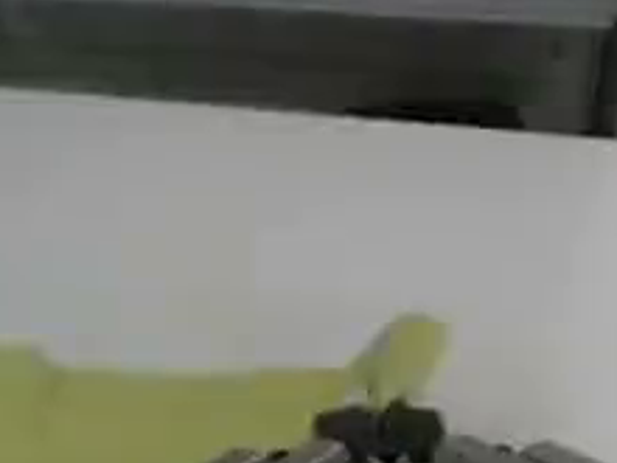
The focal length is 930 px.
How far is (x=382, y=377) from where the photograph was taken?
0.249 meters

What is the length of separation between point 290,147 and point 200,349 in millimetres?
134

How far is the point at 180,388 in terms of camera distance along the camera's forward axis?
25.2 centimetres

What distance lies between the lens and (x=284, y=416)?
24.0cm

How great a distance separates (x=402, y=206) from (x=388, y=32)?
876 millimetres

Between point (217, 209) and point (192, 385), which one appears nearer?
point (192, 385)

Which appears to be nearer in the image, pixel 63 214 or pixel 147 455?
pixel 147 455

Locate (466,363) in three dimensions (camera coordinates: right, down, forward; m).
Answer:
(0.044, 0.036, 0.256)

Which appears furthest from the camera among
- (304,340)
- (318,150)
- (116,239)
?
(318,150)

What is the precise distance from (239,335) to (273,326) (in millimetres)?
10

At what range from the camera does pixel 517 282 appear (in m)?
0.290

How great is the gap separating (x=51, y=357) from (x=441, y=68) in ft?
3.203

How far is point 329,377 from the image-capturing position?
0.252 metres

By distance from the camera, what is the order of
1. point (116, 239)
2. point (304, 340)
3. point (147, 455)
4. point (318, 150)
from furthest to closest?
point (318, 150) → point (116, 239) → point (304, 340) → point (147, 455)

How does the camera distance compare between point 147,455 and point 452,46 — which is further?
point 452,46

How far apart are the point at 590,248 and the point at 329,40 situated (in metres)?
0.932

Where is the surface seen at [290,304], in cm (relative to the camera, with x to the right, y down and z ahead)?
(-0.5, 2.2, 28.4)

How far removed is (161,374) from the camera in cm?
25.7

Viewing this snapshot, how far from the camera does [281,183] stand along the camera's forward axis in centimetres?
35.4

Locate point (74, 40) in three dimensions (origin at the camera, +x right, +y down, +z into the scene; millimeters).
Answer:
(-325, -265, 1308)

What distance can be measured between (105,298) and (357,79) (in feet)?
3.148

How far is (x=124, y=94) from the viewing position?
1.323 metres

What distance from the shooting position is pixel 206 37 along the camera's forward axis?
124.7 cm
